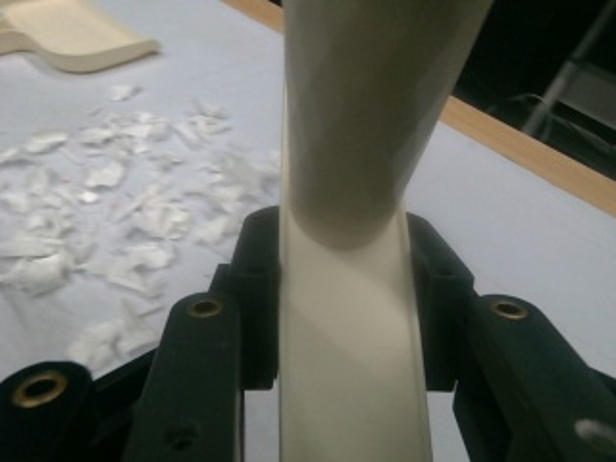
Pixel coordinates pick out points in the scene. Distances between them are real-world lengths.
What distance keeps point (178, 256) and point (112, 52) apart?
0.244 m

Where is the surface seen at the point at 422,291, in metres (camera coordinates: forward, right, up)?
(0.084, 0.023, -0.012)

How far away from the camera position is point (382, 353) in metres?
0.078

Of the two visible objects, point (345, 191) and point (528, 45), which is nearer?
point (345, 191)

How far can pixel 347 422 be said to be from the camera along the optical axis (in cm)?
7.1

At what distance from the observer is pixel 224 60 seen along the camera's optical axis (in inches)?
17.37

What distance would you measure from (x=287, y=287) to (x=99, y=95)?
0.359 m

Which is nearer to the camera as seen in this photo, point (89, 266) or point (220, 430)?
point (220, 430)

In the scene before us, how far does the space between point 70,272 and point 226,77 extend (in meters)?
0.256

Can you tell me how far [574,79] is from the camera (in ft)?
4.643

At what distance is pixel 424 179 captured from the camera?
35.8 centimetres

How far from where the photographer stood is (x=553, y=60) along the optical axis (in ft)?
4.729

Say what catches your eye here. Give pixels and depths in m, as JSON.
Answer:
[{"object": "pale handle", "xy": [345, 318], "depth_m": 0.082}]

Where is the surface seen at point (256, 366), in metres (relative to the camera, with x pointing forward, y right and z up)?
(0.079, -0.010, -0.026)

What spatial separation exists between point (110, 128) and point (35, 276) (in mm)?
150

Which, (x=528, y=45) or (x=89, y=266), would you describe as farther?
(x=528, y=45)

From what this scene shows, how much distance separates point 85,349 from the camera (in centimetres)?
21.6

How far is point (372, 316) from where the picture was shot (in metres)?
0.082
